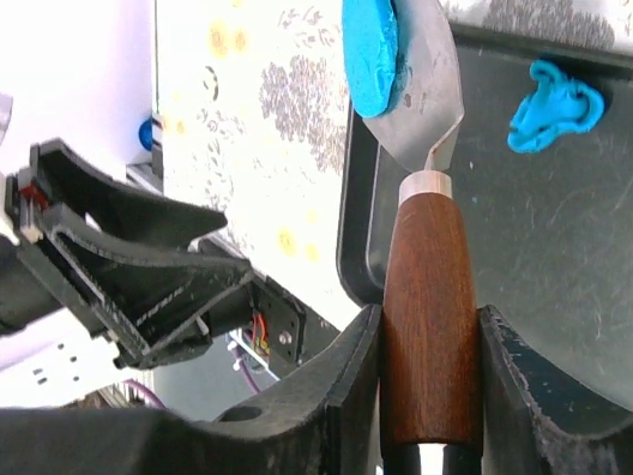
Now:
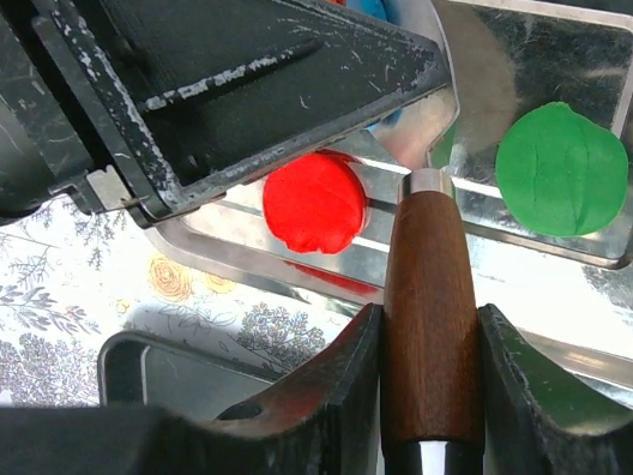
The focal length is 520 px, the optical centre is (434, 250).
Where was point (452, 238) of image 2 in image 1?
moved
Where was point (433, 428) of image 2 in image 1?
moved
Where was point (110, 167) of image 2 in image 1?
moved
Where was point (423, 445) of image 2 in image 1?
moved
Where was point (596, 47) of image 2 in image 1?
out of view
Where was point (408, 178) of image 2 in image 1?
moved
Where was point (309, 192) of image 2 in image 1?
out of view
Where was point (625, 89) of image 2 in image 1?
out of view
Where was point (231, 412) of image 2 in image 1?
on the gripper
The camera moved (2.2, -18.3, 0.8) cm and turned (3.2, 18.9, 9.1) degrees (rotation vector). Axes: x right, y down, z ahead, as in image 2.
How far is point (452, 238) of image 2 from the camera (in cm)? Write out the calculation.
Match in image 1: it moved, so can't triangulate
Depth by eye ≈ 14.6 cm
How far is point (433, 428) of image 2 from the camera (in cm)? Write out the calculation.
Match in image 1: it moved, so can't triangulate
Depth by eye ≈ 10.5 cm
